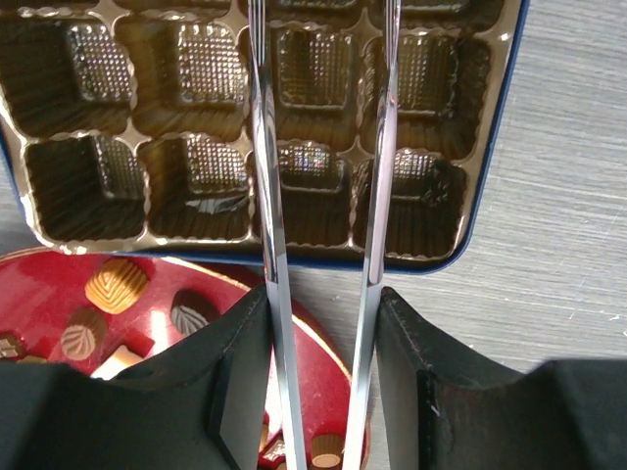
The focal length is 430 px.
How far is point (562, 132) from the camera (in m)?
0.202
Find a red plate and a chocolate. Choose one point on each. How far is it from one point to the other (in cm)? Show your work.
Red plate: at (20, 294), depth ~ 26.4 cm
Chocolate: at (83, 335), depth ~ 26.1 cm
Gap in the image plane ~ 4.9 cm
Depth gap = 26.4 - 26.1 = 0.3 cm
Total distance = sqrt(gap in the image plane**2 + depth gap**2) = sqrt(4.9**2 + 0.3**2) = 4.9 cm
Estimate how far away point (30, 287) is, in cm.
26.1
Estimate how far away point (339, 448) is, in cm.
30.9
